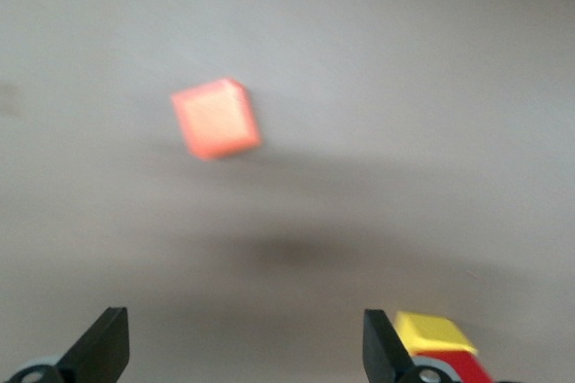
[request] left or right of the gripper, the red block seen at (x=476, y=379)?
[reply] Going by the photo, right.
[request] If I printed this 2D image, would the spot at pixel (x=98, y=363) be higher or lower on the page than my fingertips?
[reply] The spot at pixel (x=98, y=363) is lower in the 2D image.
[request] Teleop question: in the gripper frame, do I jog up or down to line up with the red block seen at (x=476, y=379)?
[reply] In the gripper's frame, the vertical direction toward the red block seen at (x=476, y=379) is down.
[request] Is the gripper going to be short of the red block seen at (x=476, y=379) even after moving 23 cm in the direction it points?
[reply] nope
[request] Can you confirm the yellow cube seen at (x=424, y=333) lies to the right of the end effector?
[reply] yep
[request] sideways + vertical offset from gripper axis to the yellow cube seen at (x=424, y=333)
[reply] Go 144 mm to the right and 100 mm down.
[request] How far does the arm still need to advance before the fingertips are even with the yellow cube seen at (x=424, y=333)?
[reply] 177 mm from the fingertips.
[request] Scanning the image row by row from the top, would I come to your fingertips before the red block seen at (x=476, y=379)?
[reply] Yep.
